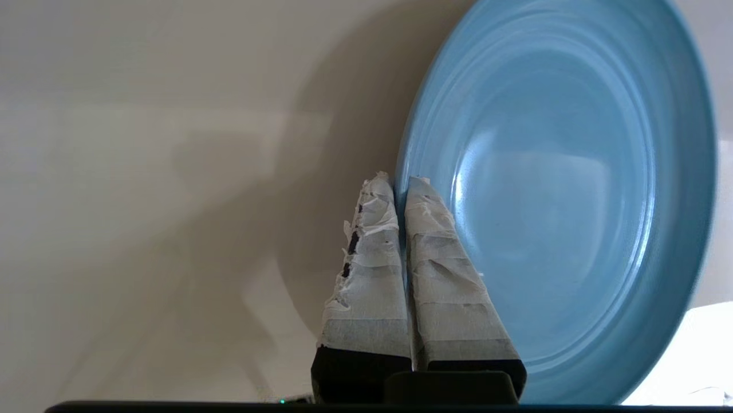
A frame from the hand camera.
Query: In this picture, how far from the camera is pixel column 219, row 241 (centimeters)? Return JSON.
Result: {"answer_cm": 13}
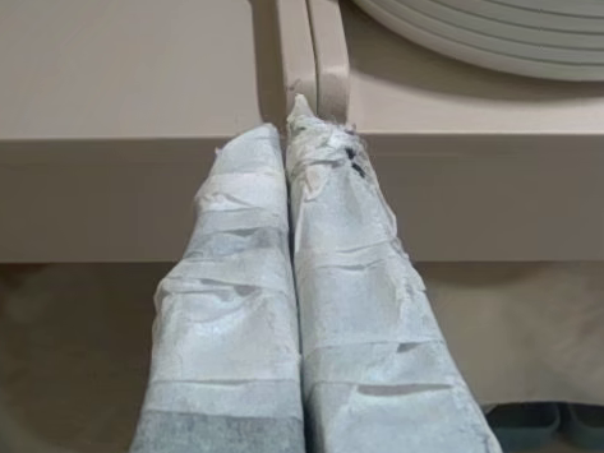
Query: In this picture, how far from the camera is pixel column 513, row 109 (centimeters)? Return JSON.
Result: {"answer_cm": 39}
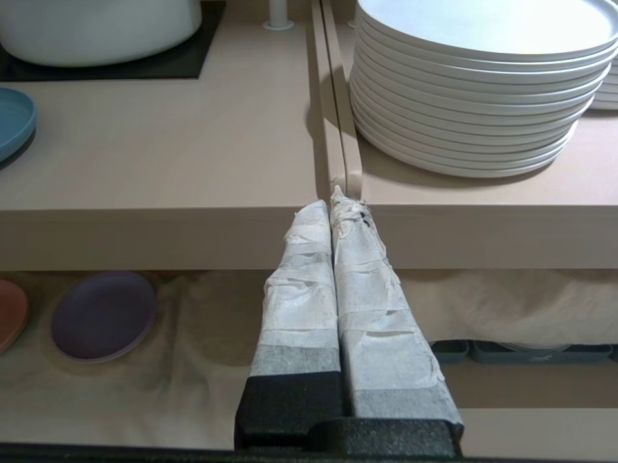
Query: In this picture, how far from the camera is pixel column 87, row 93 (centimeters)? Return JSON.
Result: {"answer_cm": 51}
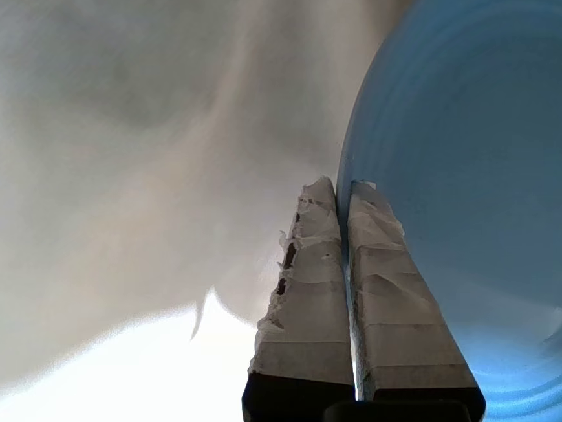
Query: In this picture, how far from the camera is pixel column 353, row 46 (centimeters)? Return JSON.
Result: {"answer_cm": 14}
